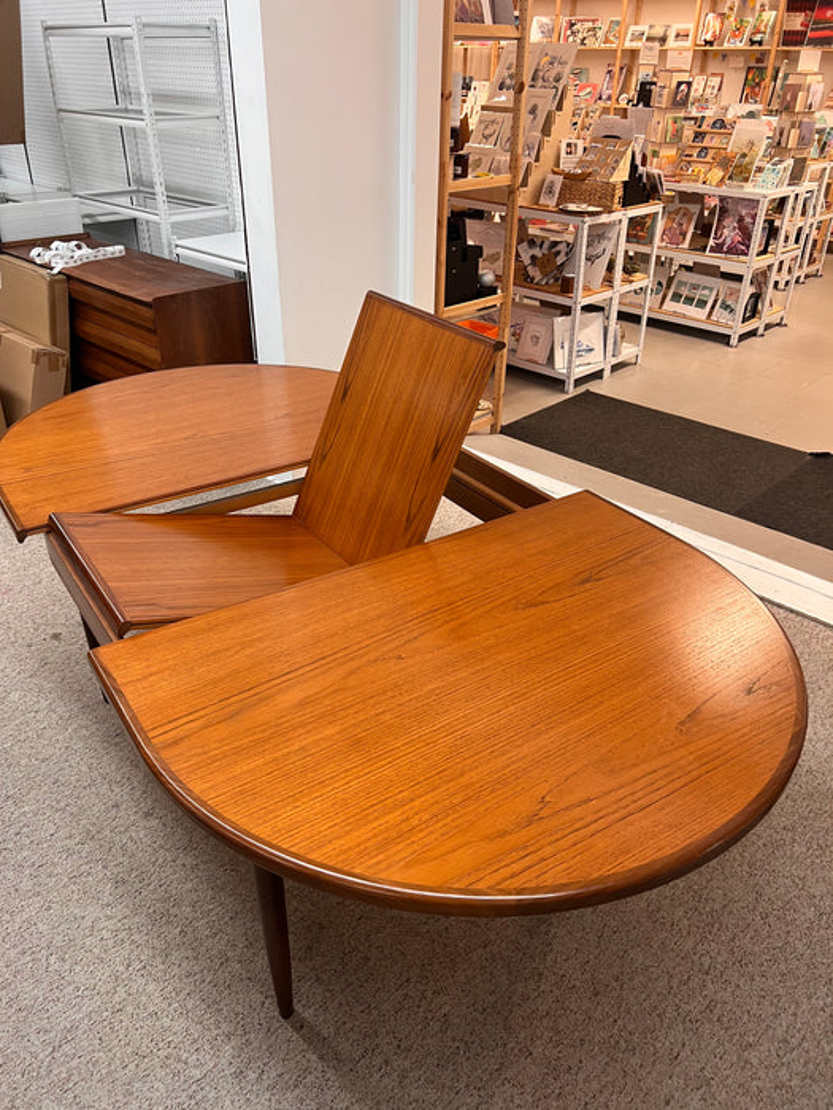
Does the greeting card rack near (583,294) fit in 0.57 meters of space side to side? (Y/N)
N
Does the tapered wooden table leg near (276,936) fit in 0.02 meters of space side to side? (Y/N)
N
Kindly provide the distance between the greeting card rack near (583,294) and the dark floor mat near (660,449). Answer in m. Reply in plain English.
The Euclidean distance from the greeting card rack near (583,294) to the dark floor mat near (660,449) measures 0.78 meters.
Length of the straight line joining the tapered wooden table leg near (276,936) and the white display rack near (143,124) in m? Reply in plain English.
In the real scene, the tapered wooden table leg near (276,936) and the white display rack near (143,124) are separated by 2.80 meters, point to point.
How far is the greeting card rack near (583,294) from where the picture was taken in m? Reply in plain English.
The photo places the greeting card rack near (583,294) at a depth of 4.44 meters.
